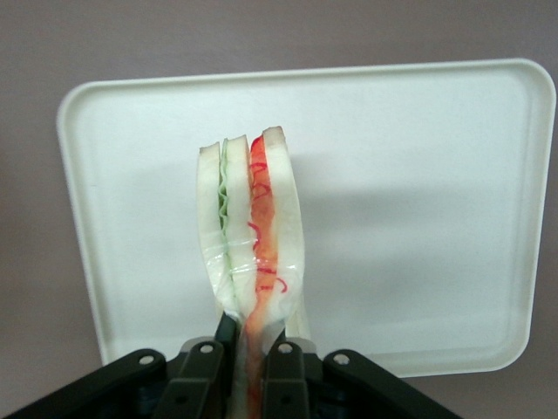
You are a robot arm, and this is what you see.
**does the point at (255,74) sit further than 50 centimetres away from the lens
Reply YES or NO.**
NO.

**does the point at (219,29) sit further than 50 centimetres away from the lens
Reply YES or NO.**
NO.

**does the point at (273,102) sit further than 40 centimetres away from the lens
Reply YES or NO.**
NO.

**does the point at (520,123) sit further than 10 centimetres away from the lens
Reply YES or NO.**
YES.

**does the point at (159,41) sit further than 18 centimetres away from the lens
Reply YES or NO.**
YES.

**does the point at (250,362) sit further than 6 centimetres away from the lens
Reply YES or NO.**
YES.

